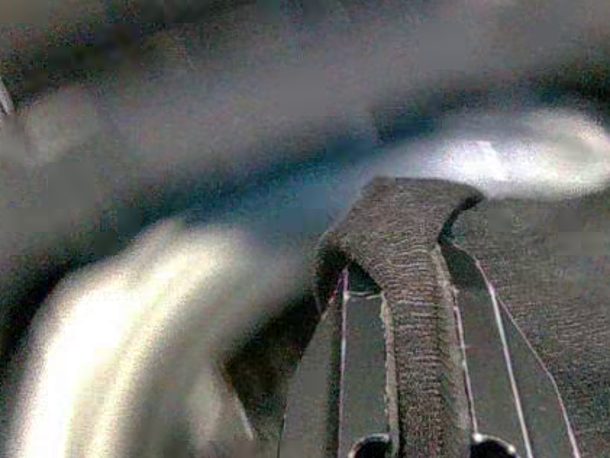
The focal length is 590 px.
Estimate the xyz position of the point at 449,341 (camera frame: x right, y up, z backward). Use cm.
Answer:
(2.0, -1.5, -8.1)

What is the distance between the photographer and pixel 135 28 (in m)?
0.319

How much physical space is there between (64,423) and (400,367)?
0.894ft

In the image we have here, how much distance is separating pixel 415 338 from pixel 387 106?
303 mm

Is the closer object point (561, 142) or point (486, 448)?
point (486, 448)

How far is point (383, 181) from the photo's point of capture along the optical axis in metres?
0.120

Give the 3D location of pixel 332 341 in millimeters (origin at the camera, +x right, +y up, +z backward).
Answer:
(4, -15, -83)

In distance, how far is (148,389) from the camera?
35.7cm

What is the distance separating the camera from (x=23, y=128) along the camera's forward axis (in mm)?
305

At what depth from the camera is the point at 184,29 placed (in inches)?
12.72

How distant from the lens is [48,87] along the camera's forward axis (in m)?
0.318

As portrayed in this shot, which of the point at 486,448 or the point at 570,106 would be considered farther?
the point at 570,106

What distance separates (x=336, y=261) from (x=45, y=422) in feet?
0.812

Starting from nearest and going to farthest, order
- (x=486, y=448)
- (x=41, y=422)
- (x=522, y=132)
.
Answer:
1. (x=486, y=448)
2. (x=41, y=422)
3. (x=522, y=132)

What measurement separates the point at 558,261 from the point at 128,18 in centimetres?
27.3

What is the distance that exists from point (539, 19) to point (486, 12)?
0.034 meters

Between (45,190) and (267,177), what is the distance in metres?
0.132

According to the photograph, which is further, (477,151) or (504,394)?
(477,151)

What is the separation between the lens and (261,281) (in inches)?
15.61

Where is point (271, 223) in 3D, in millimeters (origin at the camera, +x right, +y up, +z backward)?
(-22, 4, -398)

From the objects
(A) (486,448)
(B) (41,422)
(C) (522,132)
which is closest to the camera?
(A) (486,448)

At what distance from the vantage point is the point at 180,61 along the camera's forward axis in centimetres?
32.3

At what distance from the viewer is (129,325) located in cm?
36.1
